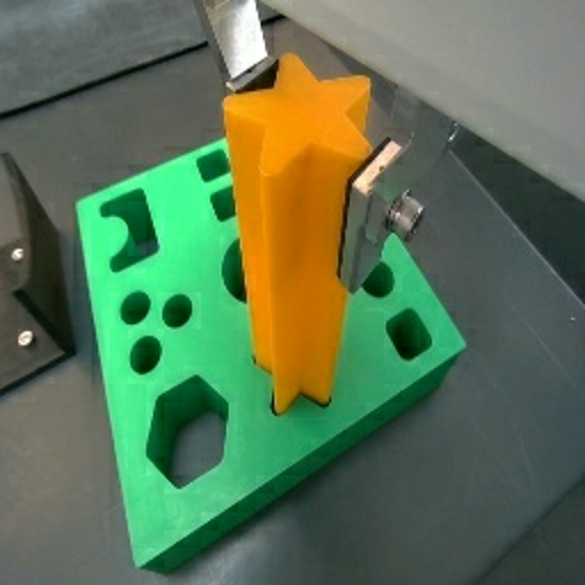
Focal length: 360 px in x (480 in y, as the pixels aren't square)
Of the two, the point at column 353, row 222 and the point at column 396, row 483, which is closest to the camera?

the point at column 353, row 222

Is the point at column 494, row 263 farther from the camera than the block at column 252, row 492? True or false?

true

